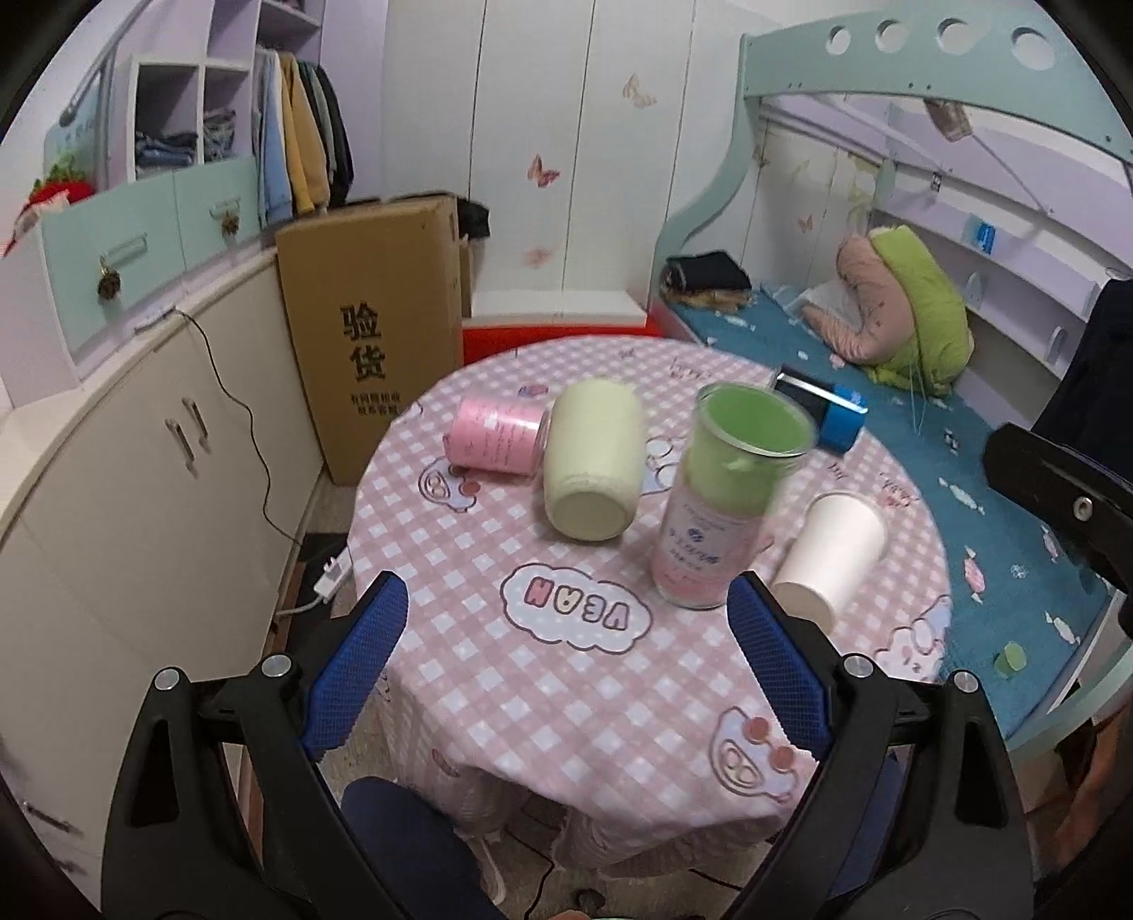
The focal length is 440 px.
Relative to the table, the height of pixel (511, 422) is 2.1in.
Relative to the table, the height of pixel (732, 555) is 2.3in.
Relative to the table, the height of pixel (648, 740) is 0.0in.
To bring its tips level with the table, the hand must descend 5.2in.
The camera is 9.5in above the table.
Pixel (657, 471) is 0.0in above the table.
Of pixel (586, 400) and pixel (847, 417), pixel (586, 400) is higher.
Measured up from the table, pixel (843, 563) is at 2.1in.
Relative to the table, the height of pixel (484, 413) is 2.2in.
